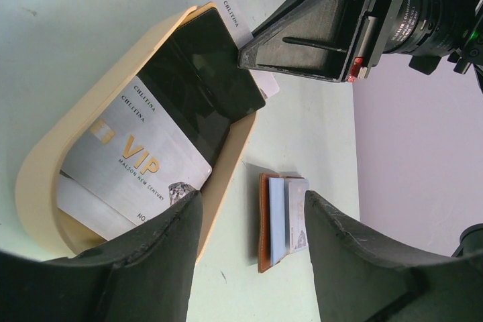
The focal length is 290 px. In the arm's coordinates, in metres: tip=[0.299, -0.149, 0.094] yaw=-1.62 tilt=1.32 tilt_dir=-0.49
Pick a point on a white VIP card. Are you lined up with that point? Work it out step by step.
White VIP card: at (134, 160)
Going straight down, the gripper lands at: (139, 201)
Gap right in the picture ≈ -0.026 m
Gap up in the picture ≈ 0.022 m
Picture right, in the arm's axes = (cos(yaw), sin(yaw)) = (cos(-1.62), sin(-1.62)) = (-0.049, -0.999)
Picture up, in the arm's axes = (-sin(yaw), cos(yaw)) = (0.999, -0.049)
Move = gap right × picture right + gap up × picture up = -0.026 × (-0.049, -0.999) + 0.022 × (0.999, -0.049) = (0.023, 0.025) m
Target = tip + move = (0.299, -0.149) + (0.023, 0.025) = (0.322, -0.124) m
Distance to move = √(0.023² + 0.025²) = 0.034 m
Lined up (within 0.02 m)? 0.034 ≥ 0.02, so no
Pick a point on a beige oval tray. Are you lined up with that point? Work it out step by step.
Beige oval tray: at (61, 235)
Going straight down, the gripper lands at: (139, 201)
Gap right in the picture ≈ -0.067 m
Gap up in the picture ≈ -0.017 m
Picture right, in the arm's axes = (cos(yaw), sin(yaw)) = (cos(-1.62), sin(-1.62)) = (-0.049, -0.999)
Picture up, in the arm's axes = (-sin(yaw), cos(yaw)) = (0.999, -0.049)
Move = gap right × picture right + gap up × picture up = -0.067 × (-0.049, -0.999) + (-0.017) × (0.999, -0.049) = (-0.014, 0.068) m
Target = tip + move = (0.299, -0.149) + (-0.014, 0.068) = (0.285, -0.081) m
Distance to move = √((-0.014)² + 0.068²) = 0.069 m
Lined up (within 0.02 m)? 0.069 ≥ 0.02, so no
